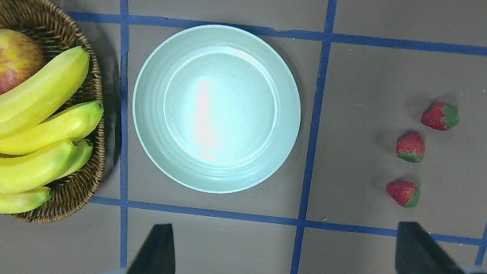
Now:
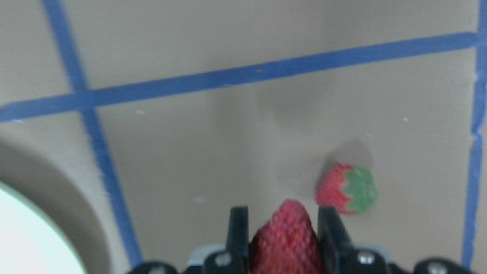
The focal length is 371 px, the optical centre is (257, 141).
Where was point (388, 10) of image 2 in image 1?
[486, 29]
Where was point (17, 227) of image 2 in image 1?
[274, 90]
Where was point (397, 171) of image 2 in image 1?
[470, 119]
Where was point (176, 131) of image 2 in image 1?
[363, 64]
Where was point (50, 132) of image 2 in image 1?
[305, 48]
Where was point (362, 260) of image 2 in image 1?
on the gripper
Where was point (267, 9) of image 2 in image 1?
[427, 15]
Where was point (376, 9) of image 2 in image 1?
[480, 27]
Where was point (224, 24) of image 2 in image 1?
[405, 17]
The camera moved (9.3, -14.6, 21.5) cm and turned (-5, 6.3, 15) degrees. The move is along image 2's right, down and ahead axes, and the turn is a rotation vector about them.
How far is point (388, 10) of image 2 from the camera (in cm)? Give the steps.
Match in image 1: (486, 29)
Lens distortion: small
Without the rotation = (486, 29) rotated by (5, -6.3, -15) degrees = (401, -50)
Parallax in y = -50 - 10 = -60 px
Pixels from centre = -50 - 141 = -191 px
Depth = (focal length × move down - pixels from centre × move ahead) / parallax = (371 × (-14.6) - (-191) × 21.5) / (-60) = (-5416.6 - (-4106.5)) / (-60) = -1310.1 / (-60) = 21.8 cm
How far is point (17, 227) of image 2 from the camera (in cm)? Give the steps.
Match in image 1: (274, 90)
Lens distortion: small
Without the rotation = (274, 90) rotated by (5, -6.3, -15) degrees = (215, 59)
Parallax in x = 215 - 17 = 198 px
Pixels from centre = 215 - 257 = -42 px
Depth = (focal length × move right - pixels from centre × move ahead) / parallax = (371 × 9.3 - (-42) × 21.5) / 198 = (3450.3 - (-903)) / 198 = 4353.3 / 198 = 22.0 cm
